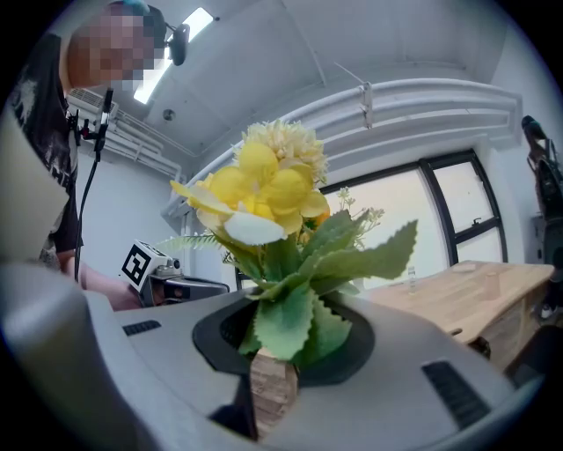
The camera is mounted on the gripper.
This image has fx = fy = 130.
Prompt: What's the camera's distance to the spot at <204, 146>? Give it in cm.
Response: ~212.5 cm

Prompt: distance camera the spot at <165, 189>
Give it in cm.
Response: ~197.9 cm

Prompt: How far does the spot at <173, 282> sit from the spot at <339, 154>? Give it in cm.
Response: ~145.1 cm

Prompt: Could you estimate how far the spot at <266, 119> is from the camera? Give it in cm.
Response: ~158.0 cm

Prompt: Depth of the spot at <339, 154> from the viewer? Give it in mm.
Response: ~1166 mm

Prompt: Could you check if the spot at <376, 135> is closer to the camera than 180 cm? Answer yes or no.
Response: Yes

